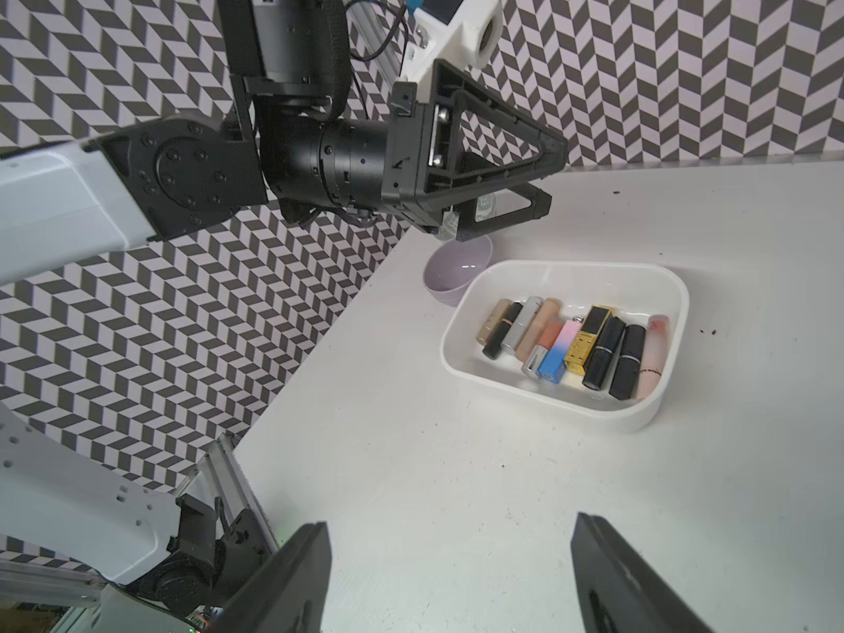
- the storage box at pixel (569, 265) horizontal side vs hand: Right.
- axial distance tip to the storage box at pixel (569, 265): 33 cm.
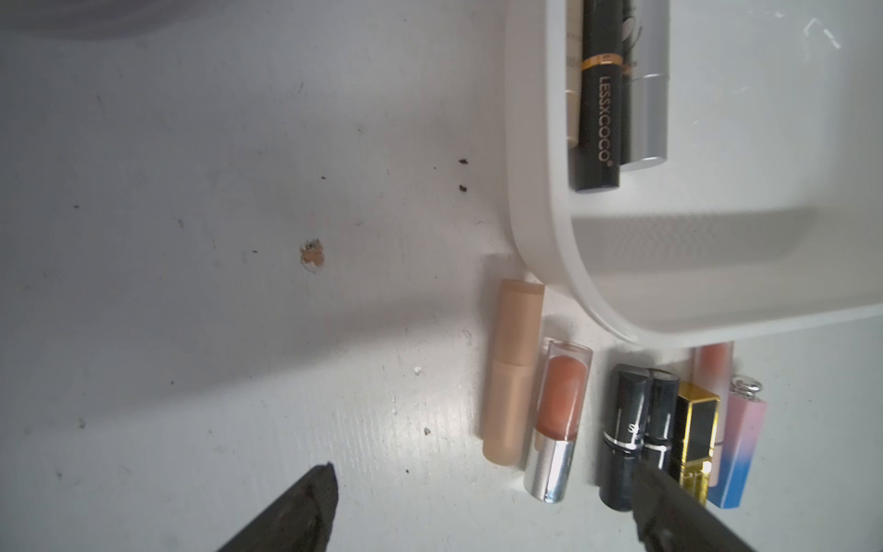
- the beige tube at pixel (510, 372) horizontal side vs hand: Right.
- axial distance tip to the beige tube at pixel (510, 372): 6 cm.
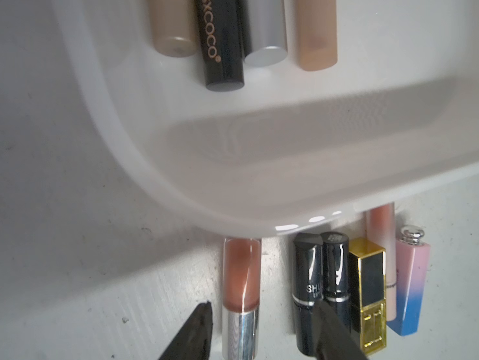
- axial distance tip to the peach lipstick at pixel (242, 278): 3 cm.
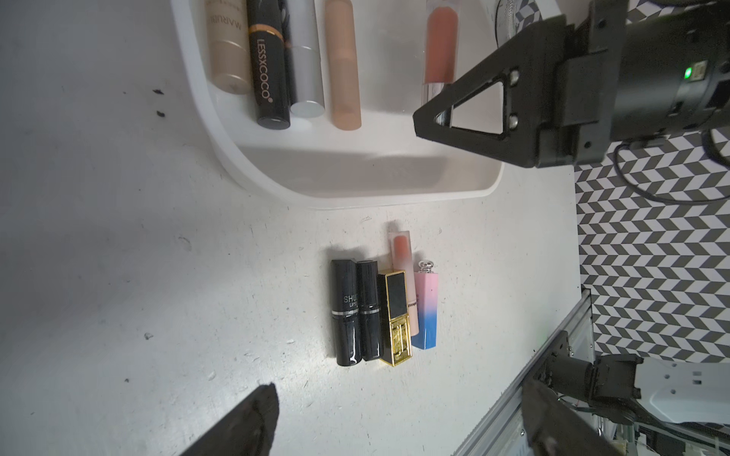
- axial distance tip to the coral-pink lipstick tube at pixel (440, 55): 14 cm.
